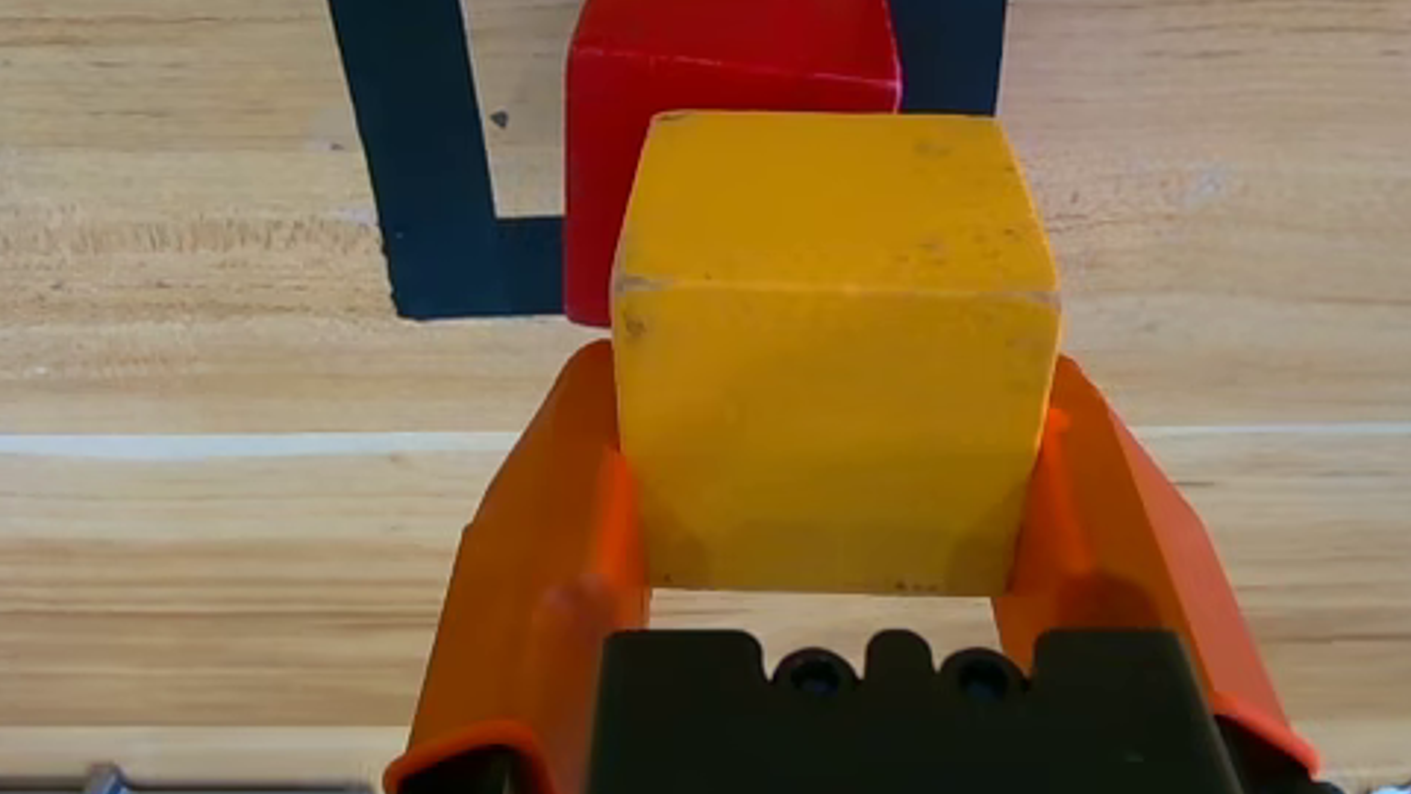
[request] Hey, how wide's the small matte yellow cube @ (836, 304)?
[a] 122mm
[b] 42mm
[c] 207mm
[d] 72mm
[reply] b
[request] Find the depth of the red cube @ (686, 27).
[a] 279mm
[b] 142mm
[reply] b
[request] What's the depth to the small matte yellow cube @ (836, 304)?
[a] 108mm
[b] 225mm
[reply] a
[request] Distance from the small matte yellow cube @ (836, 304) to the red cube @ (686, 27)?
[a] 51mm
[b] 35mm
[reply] a
